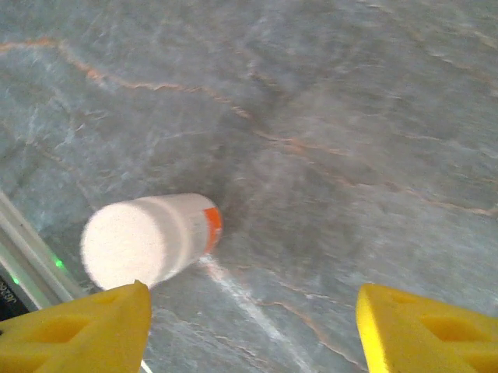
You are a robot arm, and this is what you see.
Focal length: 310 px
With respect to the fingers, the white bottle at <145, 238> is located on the left.
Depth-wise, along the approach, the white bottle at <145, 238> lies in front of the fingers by 4 centimeters.
